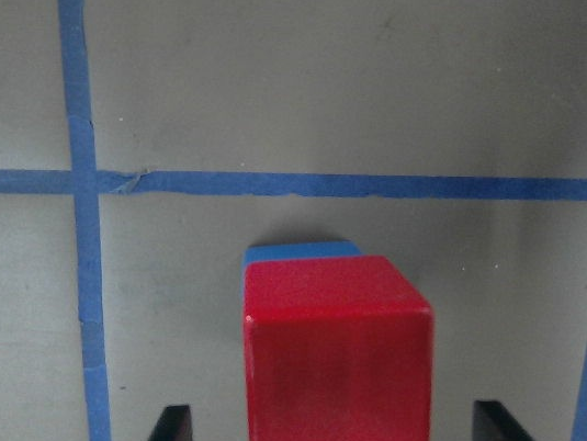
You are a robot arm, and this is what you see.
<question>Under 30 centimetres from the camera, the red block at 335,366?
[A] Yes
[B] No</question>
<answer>A</answer>
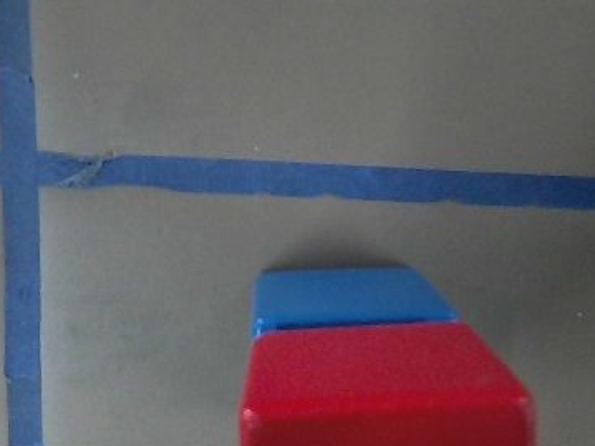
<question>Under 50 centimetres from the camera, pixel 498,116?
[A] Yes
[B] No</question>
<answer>A</answer>
